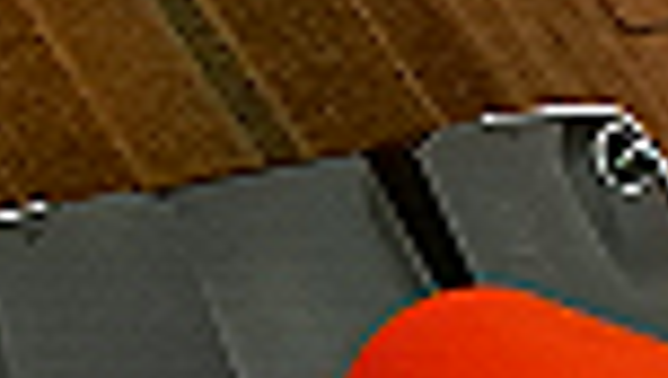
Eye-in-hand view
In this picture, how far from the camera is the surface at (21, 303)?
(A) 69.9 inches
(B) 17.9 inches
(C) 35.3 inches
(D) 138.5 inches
(B) 17.9 inches
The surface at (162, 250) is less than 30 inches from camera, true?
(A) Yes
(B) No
(A) Yes
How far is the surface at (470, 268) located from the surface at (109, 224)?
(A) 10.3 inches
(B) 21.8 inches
(A) 10.3 inches
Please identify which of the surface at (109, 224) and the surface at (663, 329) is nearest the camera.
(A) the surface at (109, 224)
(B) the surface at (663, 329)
(A) the surface at (109, 224)
